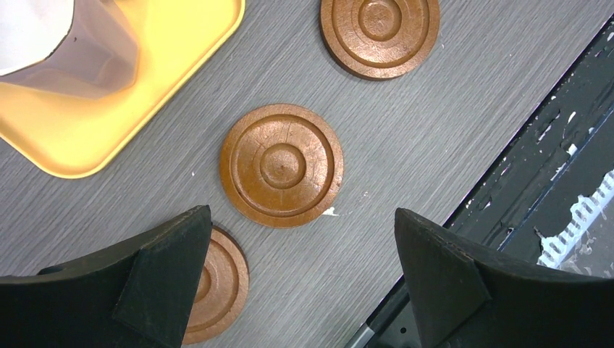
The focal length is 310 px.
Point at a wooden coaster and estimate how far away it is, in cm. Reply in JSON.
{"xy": [378, 32], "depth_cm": 28.2}
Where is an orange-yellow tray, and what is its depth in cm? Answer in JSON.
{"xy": [69, 132], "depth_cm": 25.7}
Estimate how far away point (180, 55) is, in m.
0.264
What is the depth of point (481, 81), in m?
0.306
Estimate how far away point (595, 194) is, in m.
0.329
